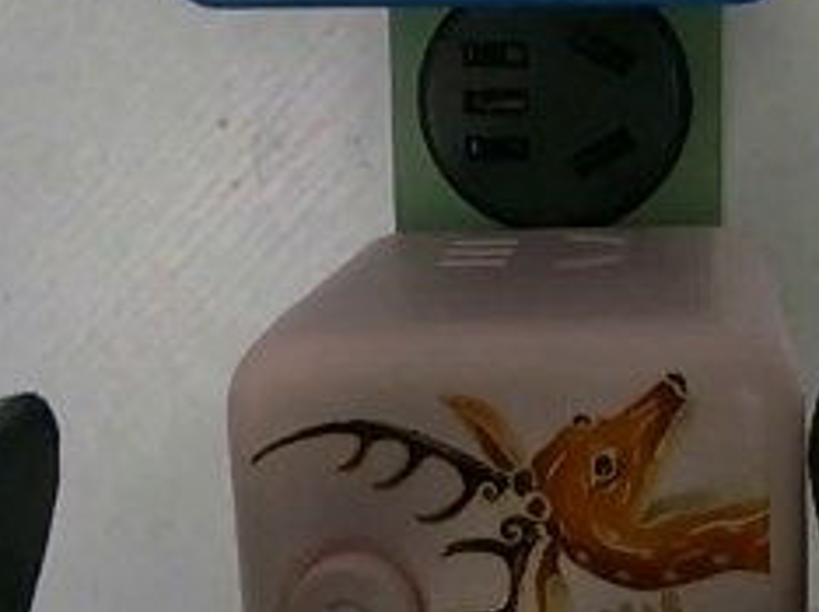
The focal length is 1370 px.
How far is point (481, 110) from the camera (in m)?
0.186
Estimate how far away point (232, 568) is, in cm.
23.4
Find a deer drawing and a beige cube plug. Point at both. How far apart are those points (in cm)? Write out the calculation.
Deer drawing: at (586, 501), depth ≈ 13.0 cm
Beige cube plug: at (516, 449), depth ≈ 13.0 cm
Offset in the image plane ≈ 0.8 cm
Depth offset = 13.0 - 13.0 = 0.0 cm
Distance = √(offset in the image plane² + depth offset²) = √(0.8² + 0.0²) = 0.8 cm
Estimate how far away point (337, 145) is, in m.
0.220
